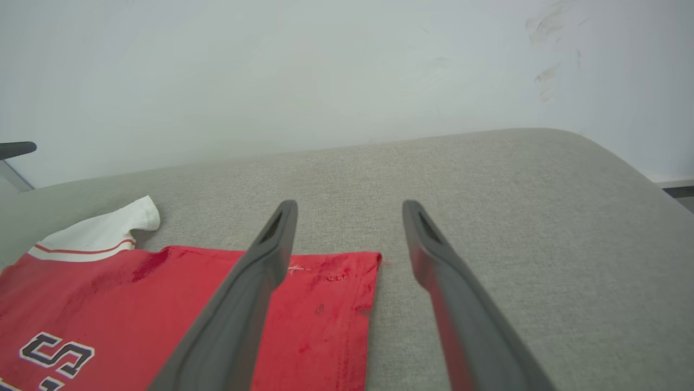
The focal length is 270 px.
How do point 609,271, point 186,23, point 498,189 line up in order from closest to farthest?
point 609,271 < point 498,189 < point 186,23

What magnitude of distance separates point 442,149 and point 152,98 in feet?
2.009

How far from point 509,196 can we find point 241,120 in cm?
53.8

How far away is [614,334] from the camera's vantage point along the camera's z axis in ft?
0.551

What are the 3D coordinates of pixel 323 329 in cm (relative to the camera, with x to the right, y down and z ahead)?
(-1.6, 9.8, 19.0)

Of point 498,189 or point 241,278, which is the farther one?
point 498,189

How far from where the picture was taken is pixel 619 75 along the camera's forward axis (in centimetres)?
48.7

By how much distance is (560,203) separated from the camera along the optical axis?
0.854ft

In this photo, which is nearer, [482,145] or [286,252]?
[286,252]

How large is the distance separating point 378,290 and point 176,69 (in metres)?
0.587

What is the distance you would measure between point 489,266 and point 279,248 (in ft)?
0.651

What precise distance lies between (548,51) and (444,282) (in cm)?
60.4

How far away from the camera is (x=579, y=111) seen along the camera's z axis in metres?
0.535

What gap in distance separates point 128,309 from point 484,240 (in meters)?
0.323

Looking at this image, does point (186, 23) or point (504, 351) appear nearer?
point (504, 351)

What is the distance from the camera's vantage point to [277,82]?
0.534 m

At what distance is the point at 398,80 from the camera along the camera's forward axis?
0.522m

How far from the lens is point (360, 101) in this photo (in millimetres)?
551

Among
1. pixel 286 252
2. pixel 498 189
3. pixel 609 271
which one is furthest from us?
pixel 498 189

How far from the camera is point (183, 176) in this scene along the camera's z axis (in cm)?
42.0

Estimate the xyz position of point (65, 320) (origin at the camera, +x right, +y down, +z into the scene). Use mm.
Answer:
(-252, 114, 223)

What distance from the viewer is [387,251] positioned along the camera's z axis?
0.242m

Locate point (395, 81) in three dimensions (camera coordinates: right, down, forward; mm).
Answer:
(98, -222, 523)
